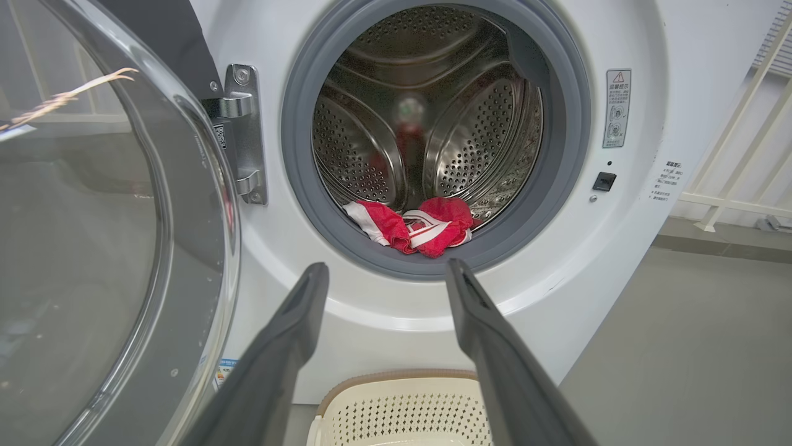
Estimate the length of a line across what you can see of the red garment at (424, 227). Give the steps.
Actual span ~ 14.6 cm
Edge pixels: (364, 230), (471, 226)
Apparent span = sqrt((471 - 364)**2 + (230 - 226)**2) = 107 px
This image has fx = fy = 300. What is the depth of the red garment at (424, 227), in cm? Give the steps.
Distance = focal length * actual span / apparent span = 300 * 14.6 / 107 = 40.9 cm
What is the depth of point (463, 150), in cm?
62.9
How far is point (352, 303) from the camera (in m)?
0.394
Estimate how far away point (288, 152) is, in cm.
29.6
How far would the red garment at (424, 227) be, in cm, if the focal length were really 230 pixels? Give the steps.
Distance = focal length * actual span / apparent span = 230 * 14.6 / 107 = 31.4 cm
